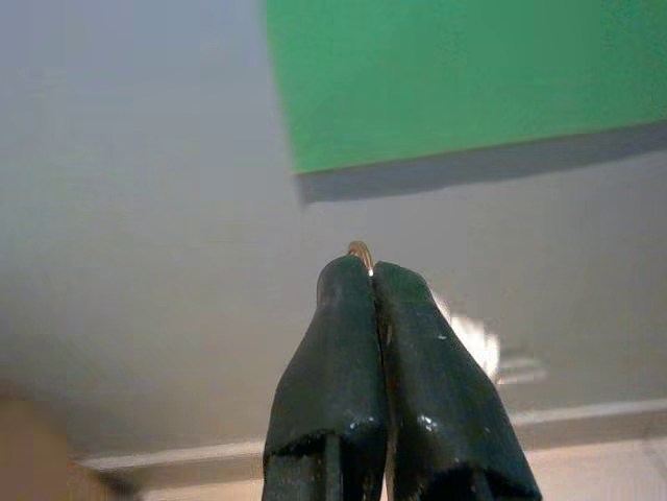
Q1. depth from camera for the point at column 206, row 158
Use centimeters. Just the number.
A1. 46.8

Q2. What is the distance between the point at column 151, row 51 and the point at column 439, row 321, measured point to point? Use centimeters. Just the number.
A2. 43.4

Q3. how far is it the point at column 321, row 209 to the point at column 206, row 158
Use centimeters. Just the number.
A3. 14.1

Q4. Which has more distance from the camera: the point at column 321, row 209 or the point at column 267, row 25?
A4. point at column 321, row 209

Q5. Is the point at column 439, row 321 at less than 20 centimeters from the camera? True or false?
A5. True

